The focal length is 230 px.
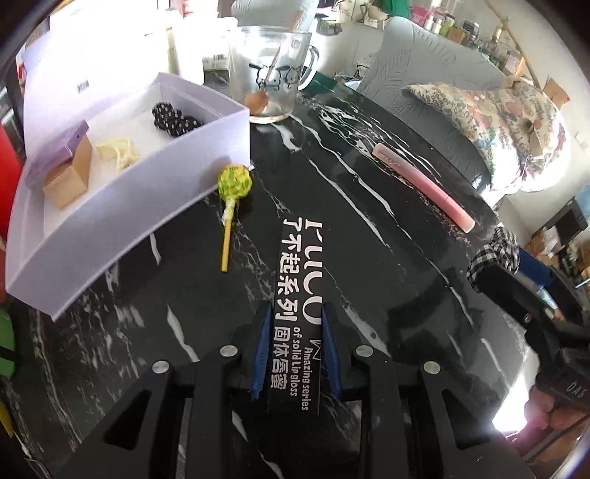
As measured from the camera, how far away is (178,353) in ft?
0.364

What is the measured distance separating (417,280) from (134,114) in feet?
1.276

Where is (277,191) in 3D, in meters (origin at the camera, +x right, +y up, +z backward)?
(-0.013, 0.047, -0.177)

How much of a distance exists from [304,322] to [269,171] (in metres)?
0.133

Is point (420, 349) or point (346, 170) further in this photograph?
point (346, 170)

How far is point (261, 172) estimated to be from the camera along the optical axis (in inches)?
7.27

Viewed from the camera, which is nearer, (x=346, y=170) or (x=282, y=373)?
(x=282, y=373)

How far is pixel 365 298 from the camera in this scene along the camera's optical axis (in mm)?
141

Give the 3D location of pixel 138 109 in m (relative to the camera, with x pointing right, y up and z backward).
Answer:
(-0.219, 0.197, -0.215)

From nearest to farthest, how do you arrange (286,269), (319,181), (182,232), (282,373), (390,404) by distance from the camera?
(390,404) < (282,373) < (286,269) < (182,232) < (319,181)

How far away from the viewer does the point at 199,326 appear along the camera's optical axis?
121 mm

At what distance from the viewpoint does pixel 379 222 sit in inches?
6.84

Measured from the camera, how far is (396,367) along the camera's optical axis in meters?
0.070

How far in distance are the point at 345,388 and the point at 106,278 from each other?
167 millimetres

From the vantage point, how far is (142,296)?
0.404ft

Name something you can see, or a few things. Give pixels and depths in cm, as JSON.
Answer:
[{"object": "dark marbled worktop", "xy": [368, 258], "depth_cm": 15.6}, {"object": "dark dotted scrunchie", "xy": [173, 118], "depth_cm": 18.2}, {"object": "white box", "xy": [121, 217], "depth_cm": 11.5}, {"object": "long black lip gloss box", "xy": [299, 294], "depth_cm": 11.7}, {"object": "pale yellow clip", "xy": [118, 151], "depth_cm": 15.6}, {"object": "pink tube", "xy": [420, 184], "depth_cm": 19.7}]

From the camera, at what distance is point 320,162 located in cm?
20.1

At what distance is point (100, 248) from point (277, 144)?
182 mm
